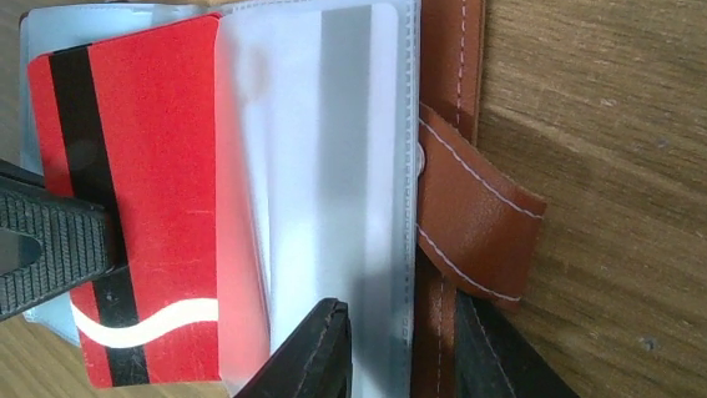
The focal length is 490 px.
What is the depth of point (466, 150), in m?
0.087
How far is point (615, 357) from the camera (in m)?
0.085
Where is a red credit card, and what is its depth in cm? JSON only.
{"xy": [122, 105], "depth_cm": 11.7}
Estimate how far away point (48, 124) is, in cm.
12.5
